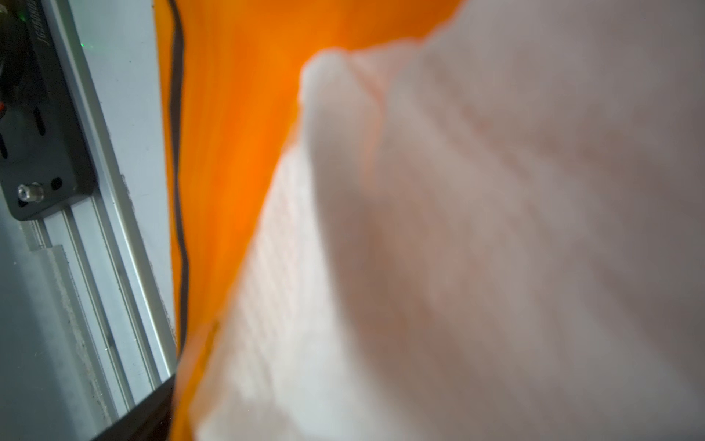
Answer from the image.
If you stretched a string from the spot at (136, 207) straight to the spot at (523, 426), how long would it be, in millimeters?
About 197 millimeters apart.

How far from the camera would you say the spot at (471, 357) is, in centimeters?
It's roughly 10.4 centimeters from the lens.

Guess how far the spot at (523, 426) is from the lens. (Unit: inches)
I'd say 2.5 inches.

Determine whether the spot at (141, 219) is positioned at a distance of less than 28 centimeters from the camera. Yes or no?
yes

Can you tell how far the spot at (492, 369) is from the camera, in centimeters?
I'd say 10.3 centimeters.

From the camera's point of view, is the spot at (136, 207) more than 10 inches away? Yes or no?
no

